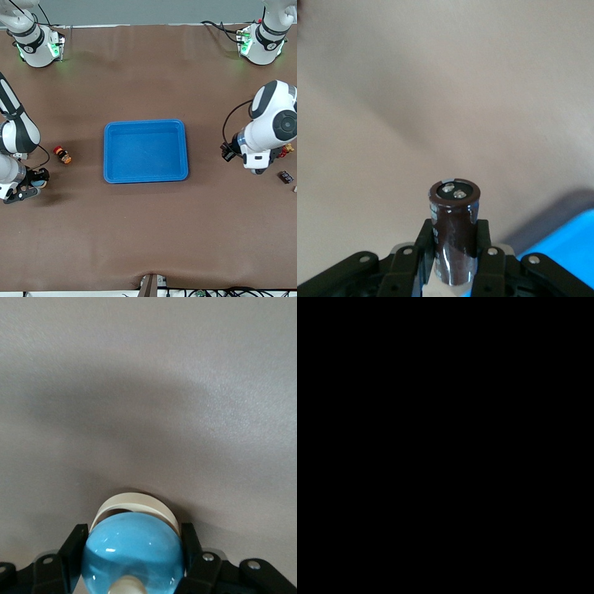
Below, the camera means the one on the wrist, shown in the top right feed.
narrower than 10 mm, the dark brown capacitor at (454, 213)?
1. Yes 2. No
2. No

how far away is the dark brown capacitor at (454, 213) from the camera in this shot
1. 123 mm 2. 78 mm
1. 123 mm

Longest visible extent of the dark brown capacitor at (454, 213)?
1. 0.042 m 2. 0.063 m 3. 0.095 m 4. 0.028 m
2. 0.063 m

